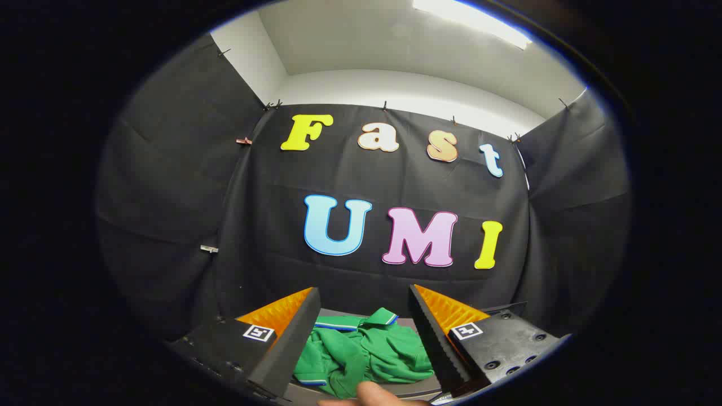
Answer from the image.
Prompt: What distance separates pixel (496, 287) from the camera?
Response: Close to 0.778 metres.

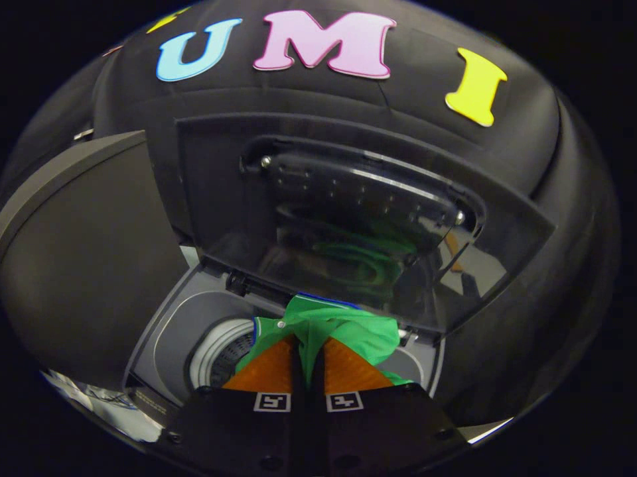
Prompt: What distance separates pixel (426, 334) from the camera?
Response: Close to 0.261 metres.

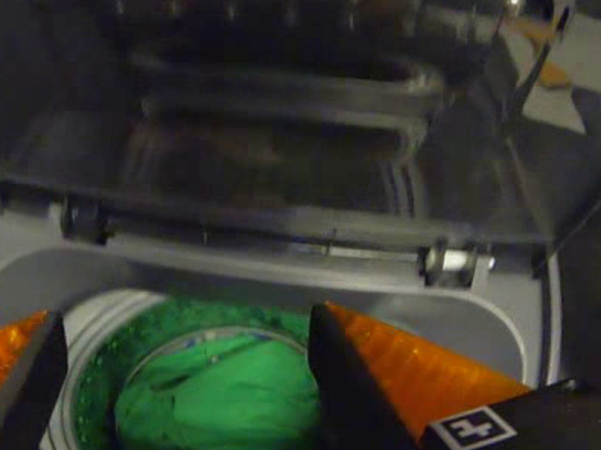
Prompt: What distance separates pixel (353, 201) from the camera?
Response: Close to 0.291 metres.

